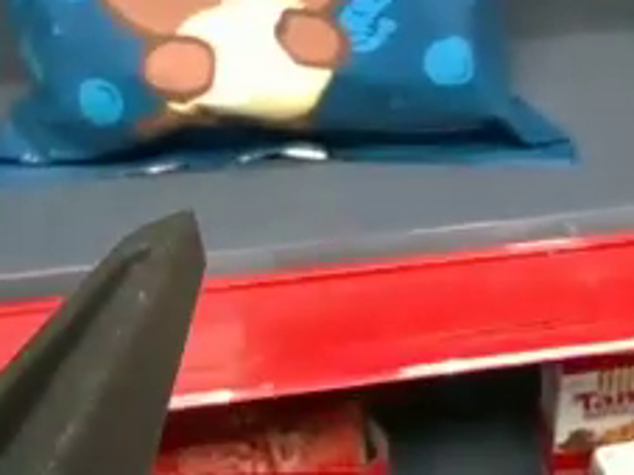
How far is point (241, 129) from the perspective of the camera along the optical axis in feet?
1.10

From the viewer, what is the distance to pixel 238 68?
306 millimetres

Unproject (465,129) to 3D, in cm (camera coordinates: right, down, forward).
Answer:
(5.3, -3.8, 32.3)

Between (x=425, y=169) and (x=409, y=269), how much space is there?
0.05 metres

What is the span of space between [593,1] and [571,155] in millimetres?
130

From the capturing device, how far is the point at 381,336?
30.2cm

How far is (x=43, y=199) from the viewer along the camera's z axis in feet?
1.11

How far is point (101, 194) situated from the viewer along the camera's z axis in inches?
13.30

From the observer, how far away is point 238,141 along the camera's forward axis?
1.122 feet

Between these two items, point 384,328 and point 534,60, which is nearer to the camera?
point 384,328

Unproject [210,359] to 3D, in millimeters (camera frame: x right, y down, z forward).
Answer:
(-33, 40, 304)

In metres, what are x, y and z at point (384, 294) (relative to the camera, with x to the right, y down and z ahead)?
(0.023, 0.019, 0.299)

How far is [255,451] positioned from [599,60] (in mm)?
360

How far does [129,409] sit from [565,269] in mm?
219

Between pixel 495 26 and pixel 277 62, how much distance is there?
0.259 ft

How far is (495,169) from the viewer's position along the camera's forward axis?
0.32 m

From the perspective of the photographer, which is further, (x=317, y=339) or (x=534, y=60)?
(x=534, y=60)

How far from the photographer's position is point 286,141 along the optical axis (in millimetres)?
341

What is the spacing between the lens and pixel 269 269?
30.0 cm

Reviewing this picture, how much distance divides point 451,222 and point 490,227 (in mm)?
13
